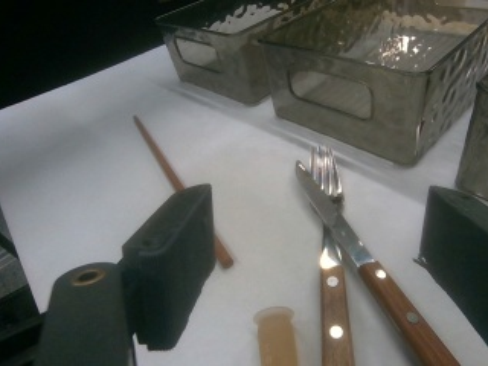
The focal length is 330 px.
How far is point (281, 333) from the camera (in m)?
0.160
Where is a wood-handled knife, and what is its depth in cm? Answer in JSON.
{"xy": [380, 281], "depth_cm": 17.4}
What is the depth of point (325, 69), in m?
0.248
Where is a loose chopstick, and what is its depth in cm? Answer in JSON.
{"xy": [174, 179], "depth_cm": 28.1}
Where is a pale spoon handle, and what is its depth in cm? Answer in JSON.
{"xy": [275, 336], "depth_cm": 15.9}
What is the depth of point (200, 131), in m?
0.336
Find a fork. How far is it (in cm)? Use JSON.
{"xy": [328, 173], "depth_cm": 26.0}
